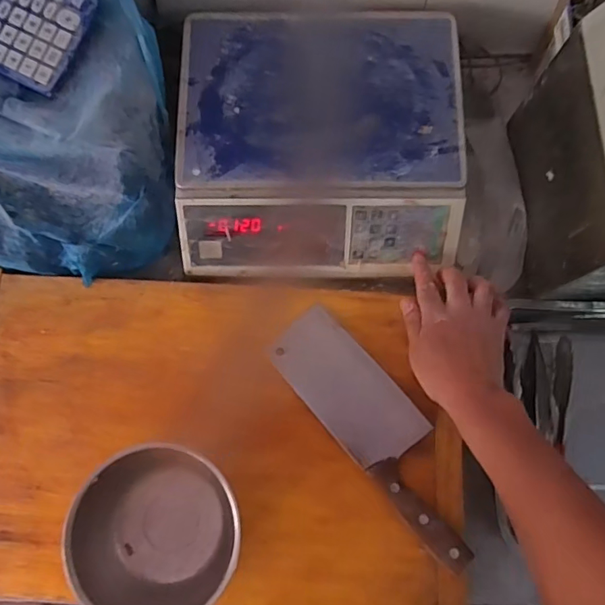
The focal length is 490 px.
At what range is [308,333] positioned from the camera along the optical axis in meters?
0.572

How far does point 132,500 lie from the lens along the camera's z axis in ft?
1.762

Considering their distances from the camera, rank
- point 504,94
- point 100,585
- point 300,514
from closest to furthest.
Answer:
point 100,585 → point 300,514 → point 504,94

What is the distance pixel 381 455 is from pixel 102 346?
344 mm

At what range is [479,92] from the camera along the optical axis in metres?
0.666

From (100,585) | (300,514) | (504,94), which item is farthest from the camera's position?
(504,94)

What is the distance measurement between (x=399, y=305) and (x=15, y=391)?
17.98 inches

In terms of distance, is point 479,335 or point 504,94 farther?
point 504,94

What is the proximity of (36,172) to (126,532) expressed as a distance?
399 millimetres

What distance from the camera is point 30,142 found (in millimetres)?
510

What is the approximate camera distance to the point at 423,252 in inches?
23.57

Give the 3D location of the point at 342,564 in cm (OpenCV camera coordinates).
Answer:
(4.3, 28.1, 52.7)

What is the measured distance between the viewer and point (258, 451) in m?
0.543

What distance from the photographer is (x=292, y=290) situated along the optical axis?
57.9 cm

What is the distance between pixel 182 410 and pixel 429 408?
27.8cm

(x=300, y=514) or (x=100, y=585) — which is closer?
(x=100, y=585)

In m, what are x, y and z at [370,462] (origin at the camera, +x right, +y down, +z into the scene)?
(0.074, 0.176, 0.541)

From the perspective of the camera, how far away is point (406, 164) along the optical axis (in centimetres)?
54.7

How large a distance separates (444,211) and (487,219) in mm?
80

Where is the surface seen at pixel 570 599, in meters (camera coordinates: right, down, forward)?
(0.193, 0.214, 0.358)

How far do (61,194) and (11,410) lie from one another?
9.93 inches

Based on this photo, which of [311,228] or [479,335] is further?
[311,228]

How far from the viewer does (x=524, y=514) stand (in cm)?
41.1
